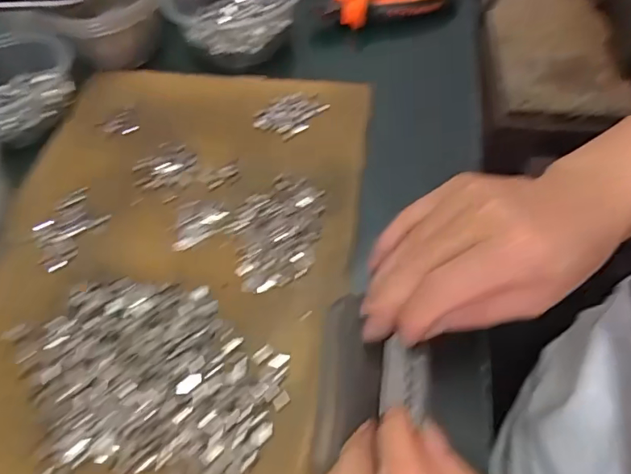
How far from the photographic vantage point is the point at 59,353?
0.960 feet

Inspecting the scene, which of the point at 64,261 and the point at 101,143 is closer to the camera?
the point at 64,261

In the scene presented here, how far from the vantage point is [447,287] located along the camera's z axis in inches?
10.13

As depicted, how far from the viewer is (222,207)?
1.169 feet

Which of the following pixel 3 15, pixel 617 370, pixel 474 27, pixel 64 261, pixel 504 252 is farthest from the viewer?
pixel 474 27

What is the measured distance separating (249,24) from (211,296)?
0.306m

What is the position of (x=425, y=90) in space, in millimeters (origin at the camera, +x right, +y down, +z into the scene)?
(116, -159, 533)

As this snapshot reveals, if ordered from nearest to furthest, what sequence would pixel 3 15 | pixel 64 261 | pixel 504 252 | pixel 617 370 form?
1. pixel 504 252
2. pixel 617 370
3. pixel 64 261
4. pixel 3 15

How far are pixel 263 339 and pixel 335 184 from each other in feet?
0.415

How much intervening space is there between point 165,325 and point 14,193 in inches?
7.19

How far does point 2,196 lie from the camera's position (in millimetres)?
360

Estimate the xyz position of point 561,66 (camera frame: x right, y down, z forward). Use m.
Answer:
(0.229, -0.162, 0.478)

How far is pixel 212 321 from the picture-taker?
310mm

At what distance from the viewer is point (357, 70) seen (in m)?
0.523

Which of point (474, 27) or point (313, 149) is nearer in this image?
point (313, 149)

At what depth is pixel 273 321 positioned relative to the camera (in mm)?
312

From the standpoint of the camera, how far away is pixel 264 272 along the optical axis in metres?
0.327

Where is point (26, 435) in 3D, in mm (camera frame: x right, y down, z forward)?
(-163, 111, 273)

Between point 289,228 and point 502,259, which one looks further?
point 289,228

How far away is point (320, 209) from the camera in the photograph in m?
0.355

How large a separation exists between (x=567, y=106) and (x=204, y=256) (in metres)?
0.342

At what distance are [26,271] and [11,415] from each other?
97 mm

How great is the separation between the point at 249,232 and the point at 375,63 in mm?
274
